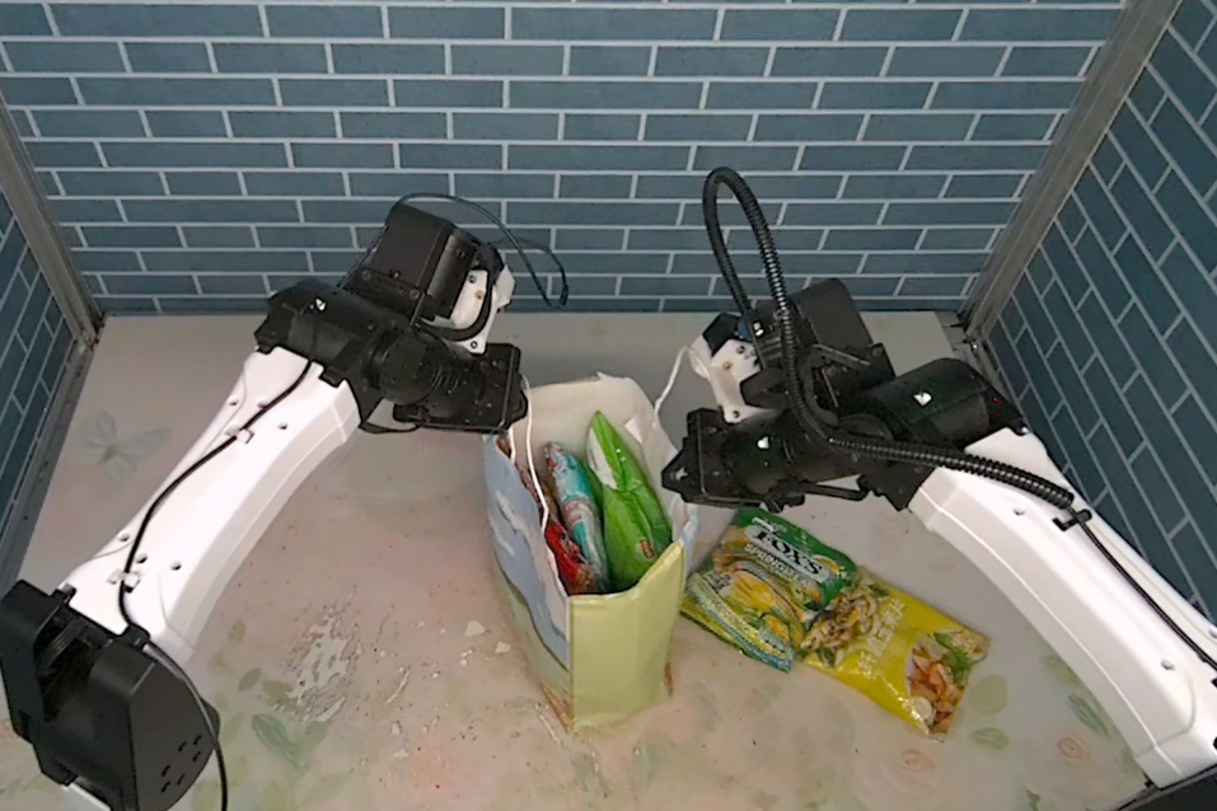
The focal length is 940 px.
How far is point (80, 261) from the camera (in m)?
1.20
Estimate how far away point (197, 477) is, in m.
0.50
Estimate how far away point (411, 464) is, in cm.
108.1
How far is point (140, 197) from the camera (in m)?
1.12
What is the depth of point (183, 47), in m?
0.97
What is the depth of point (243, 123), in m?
1.05
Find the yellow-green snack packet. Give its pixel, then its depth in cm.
(870, 634), 91.3 cm
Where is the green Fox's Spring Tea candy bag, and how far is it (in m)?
(758, 595), 0.940 m
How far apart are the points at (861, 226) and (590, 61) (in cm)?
42.3
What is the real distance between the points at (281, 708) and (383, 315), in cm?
50.9
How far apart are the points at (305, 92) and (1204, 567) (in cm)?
101.0
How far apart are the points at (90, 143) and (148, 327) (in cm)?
26.8
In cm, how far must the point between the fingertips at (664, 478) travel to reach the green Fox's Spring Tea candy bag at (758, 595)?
24.3
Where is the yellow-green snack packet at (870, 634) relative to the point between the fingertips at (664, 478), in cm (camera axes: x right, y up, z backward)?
22.5, -16.4, -13.7
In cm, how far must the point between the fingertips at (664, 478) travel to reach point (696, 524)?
6.0
